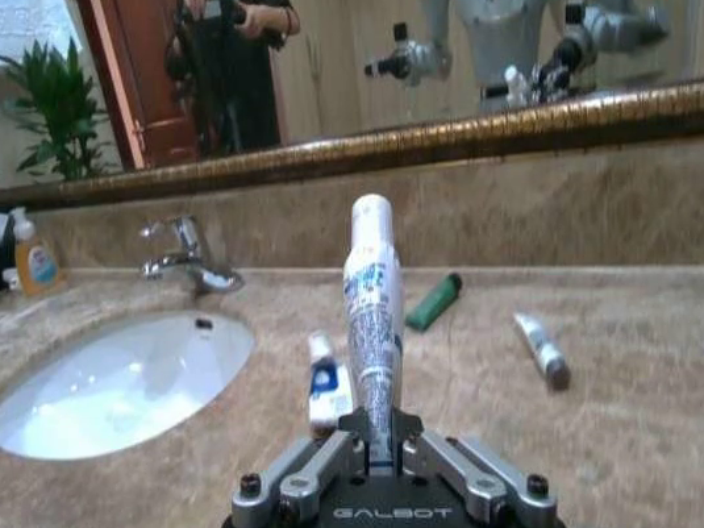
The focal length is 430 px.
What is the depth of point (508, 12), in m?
1.22
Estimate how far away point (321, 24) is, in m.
2.68
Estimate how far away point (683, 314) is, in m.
0.48
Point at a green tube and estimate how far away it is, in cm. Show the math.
Location: (441, 296)
Edge pixels: (411, 327), (460, 278)
Size in pixels = √((460 - 411)² + (327 - 278)²) = 69 px
Physical size ≈ 9.9 cm
Distance = focal length × physical size / size in pixels = 430 × 9.9 / 69 = 61.7 cm
